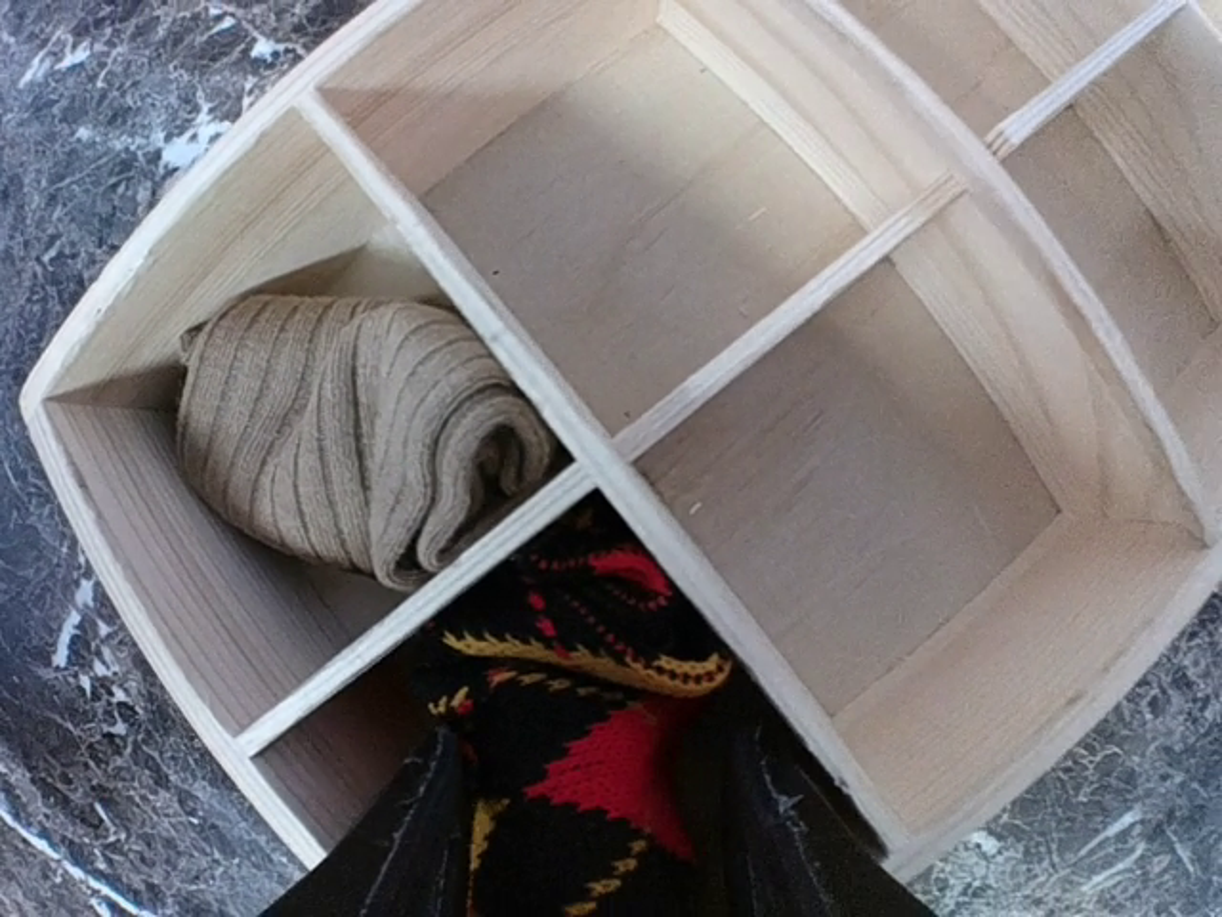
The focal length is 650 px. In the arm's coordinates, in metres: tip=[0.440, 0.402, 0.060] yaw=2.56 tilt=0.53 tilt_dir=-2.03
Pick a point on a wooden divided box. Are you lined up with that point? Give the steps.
Wooden divided box: pixel (990, 300)
Where the gripper would land: (595, 790)
Error right in the picture ≈ 0.072 m
Error up in the picture ≈ 0.081 m
Picture right, in the arm's axes = (cos(yaw), sin(yaw)) = (cos(2.56), sin(2.56)) = (-0.836, 0.549)
Picture up, in the arm's axes = (-sin(yaw), cos(yaw)) = (-0.549, -0.836)
Move = error right × picture right + error up × picture up = 0.072 × (-0.836, 0.549) + 0.081 × (-0.549, -0.836) = (-0.105, -0.028) m
Goal = tip + move = (0.440, 0.402) + (-0.105, -0.028) = (0.335, 0.374) m
Length of the move = √((-0.105)² + (-0.028)²) = 0.109 m
Lined up (within 0.02 m)? 0.109 ≥ 0.02, so no
